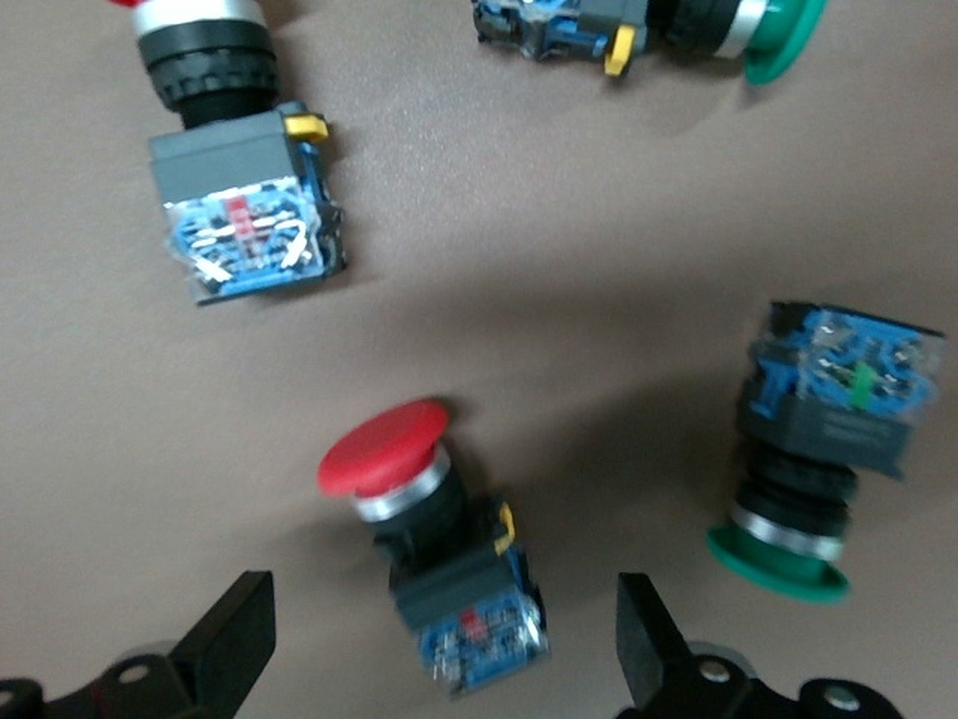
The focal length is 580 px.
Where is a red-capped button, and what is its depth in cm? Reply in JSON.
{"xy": [391, 448], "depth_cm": 15.3}
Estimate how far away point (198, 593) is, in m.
0.188
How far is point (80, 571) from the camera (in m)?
0.185
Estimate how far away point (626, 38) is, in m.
0.132
